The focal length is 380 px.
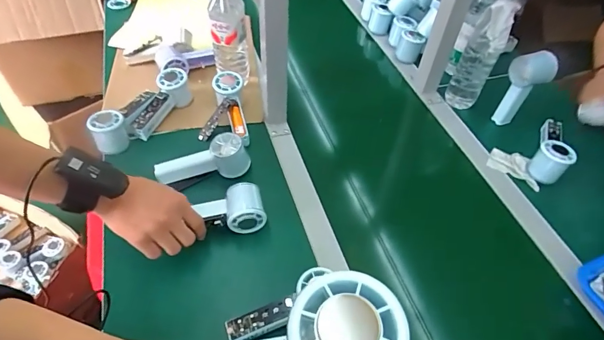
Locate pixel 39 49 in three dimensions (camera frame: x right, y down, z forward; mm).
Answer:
(-816, -375, 1187)

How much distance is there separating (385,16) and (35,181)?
0.81m

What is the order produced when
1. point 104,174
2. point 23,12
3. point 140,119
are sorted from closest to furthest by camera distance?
point 104,174, point 140,119, point 23,12

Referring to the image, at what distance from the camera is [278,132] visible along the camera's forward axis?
0.72 m

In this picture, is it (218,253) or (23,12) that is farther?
(23,12)

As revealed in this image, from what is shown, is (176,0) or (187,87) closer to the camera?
(187,87)

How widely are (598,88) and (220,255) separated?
833 millimetres

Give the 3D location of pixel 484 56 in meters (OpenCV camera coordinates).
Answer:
(0.341, -0.211, 0.714)

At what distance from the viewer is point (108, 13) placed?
3.277 feet

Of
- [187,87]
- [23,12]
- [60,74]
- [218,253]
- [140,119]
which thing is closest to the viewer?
[218,253]

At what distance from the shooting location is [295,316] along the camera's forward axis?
19.0 cm

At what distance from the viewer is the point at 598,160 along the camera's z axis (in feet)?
2.44

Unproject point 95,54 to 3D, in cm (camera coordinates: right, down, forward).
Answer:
(-63.6, -35.5, 117.5)

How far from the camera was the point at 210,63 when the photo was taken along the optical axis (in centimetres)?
81.9

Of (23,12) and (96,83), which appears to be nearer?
(23,12)

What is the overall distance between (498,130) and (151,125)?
2.252ft

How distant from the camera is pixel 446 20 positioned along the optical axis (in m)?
0.76

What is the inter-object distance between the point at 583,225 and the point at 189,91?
28.71 inches

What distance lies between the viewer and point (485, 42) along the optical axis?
2.296 feet

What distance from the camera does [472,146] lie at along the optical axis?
0.74 m

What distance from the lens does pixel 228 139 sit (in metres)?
0.63

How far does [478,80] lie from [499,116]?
0.299 ft

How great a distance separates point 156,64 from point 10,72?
0.73 m
